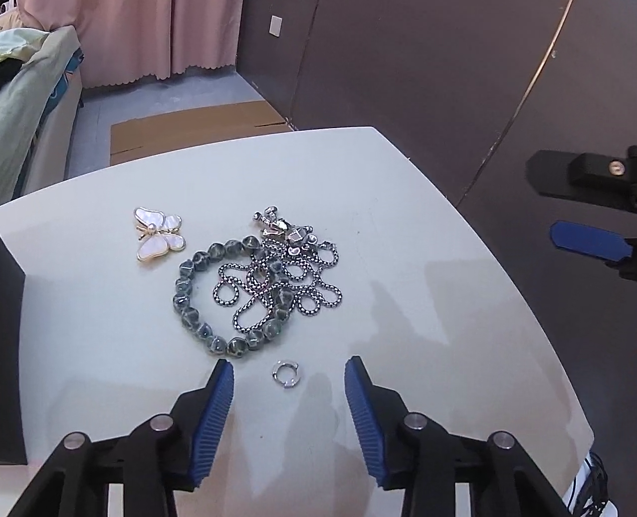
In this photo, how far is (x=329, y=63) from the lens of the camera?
0.85 meters

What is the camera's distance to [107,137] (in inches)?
36.20

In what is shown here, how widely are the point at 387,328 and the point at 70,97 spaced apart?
49.38 inches

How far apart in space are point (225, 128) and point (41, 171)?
0.73 metres

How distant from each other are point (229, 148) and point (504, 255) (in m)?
0.56

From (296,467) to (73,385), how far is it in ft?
0.37

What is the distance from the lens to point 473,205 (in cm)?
59.7

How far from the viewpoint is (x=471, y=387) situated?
15.6 cm

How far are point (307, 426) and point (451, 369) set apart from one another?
9.1 cm

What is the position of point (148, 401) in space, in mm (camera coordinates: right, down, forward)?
(-76, 64, 112)

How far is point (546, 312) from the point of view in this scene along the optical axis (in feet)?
1.58

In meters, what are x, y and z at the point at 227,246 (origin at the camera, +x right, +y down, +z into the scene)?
(-0.051, -0.007, 0.169)

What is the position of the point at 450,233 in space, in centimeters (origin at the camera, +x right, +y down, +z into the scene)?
(10.6, -2.1, 23.1)

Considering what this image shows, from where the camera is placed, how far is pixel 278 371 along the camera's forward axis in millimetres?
139

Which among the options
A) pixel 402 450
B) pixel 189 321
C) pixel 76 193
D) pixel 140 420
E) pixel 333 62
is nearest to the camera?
pixel 402 450

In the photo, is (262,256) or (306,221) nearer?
(262,256)

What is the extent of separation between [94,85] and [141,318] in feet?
5.27

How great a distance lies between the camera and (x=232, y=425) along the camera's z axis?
0.12 meters

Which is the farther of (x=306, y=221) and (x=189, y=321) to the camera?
(x=306, y=221)

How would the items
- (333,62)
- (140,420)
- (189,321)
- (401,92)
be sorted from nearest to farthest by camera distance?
1. (140,420)
2. (189,321)
3. (401,92)
4. (333,62)

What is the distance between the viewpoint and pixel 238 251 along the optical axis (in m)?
0.17

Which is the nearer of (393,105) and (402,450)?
(402,450)

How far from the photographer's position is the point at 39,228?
147mm
